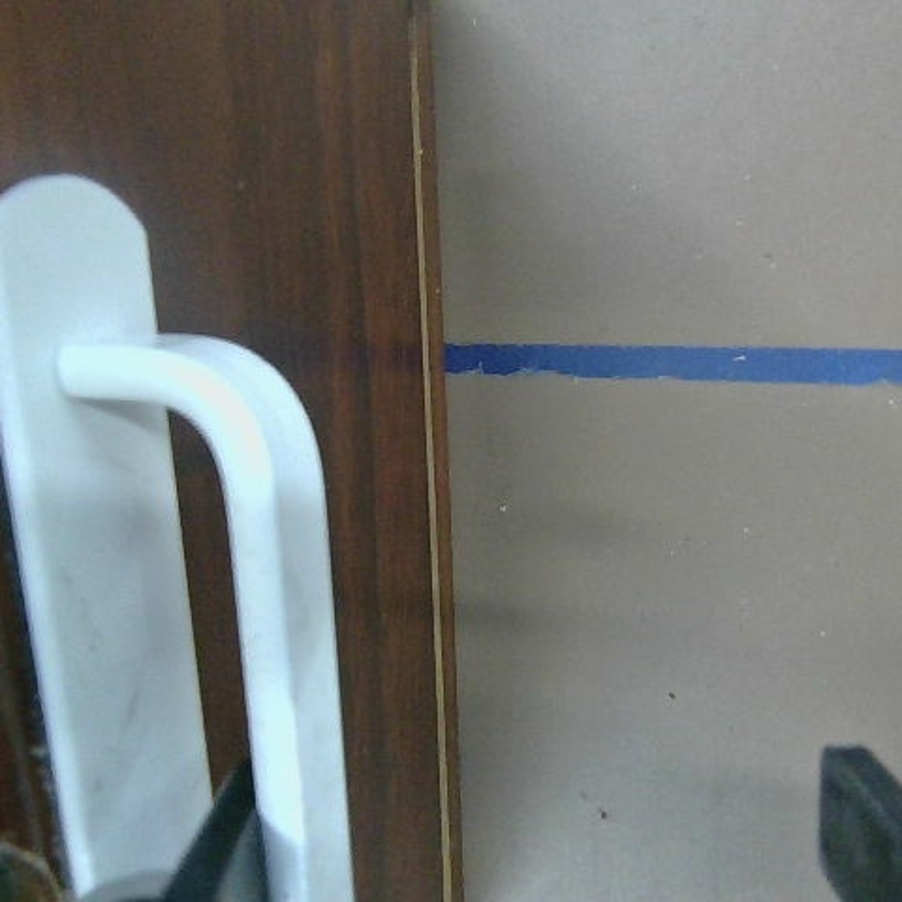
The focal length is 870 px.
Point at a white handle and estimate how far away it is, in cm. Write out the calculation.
Location: (61, 267)
Edges: (18, 566), (323, 518)
Size in the image = √((323 - 18)² + (566 - 518)²) = 309 px
Real size ≈ 4.0 cm
Distance = focal length · real size / size in the image = 870 · 4.0 / 309 = 11.3 cm
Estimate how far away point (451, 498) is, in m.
0.28
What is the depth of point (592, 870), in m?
0.29
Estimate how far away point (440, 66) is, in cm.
25.4
